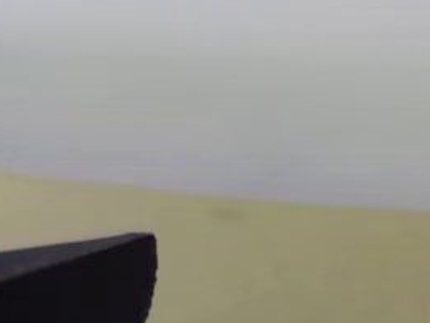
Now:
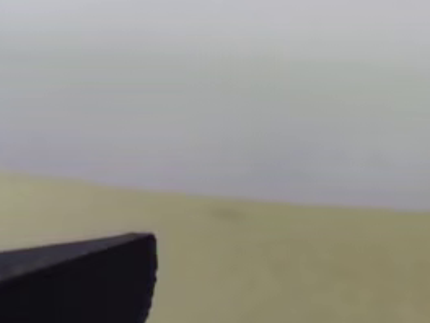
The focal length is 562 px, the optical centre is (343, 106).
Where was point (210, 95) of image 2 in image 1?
[212, 96]
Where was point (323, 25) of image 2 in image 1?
[325, 27]
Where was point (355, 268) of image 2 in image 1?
[356, 269]
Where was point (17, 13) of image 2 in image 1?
[19, 13]
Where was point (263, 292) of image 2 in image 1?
[262, 293]
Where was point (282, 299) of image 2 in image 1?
[282, 299]
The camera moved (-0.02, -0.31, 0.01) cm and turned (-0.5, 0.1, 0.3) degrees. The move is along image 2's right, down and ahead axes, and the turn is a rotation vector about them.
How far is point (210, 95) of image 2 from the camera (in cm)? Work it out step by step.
Match in image 1: (212, 96)
Lens distortion: small
With the camera's turn undone = (212, 96) rotated by (0.5, -0.1, -0.3) degrees = (211, 92)
Disparity in y = 92 − 95 = -3 px, too small to triangulate
Depth ≈ 61.8 cm
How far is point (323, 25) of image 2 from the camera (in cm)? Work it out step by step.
Match in image 1: (325, 27)
Lens distortion: small
With the camera's turn undone = (325, 27) rotated by (0.5, -0.1, -0.3) degrees = (324, 22)
Disparity in y = 22 − 25 = -3 px, too small to triangulate
Depth ≈ 61.4 cm
